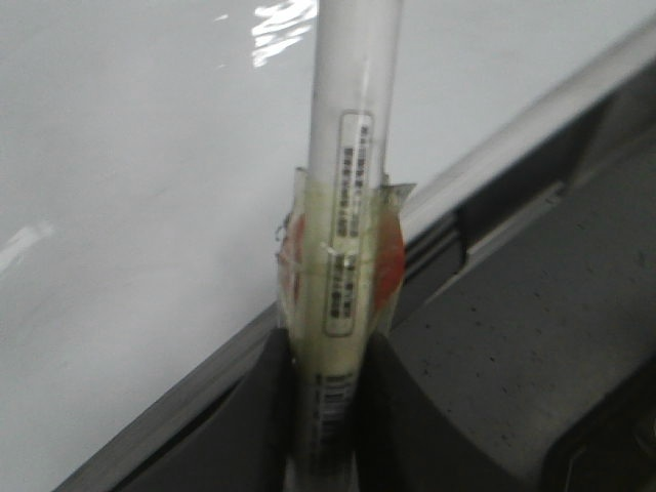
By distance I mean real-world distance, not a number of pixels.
Between the spot at pixel (396, 251) and the spot at pixel (126, 37), the distance is 136 mm.
Between the spot at pixel (56, 210) and the spot at pixel (57, 259), the distance is 21 mm.
Between the spot at pixel (484, 156) and the spot at pixel (450, 367), the distance is 826 mm.
The difference in camera distance, the spot at pixel (126, 37) minus the spot at pixel (396, 251), is 73 mm.
The camera sees the spot at pixel (450, 367) at a depth of 992 mm.
The camera is separated from the spot at pixel (484, 156) by 244 mm.
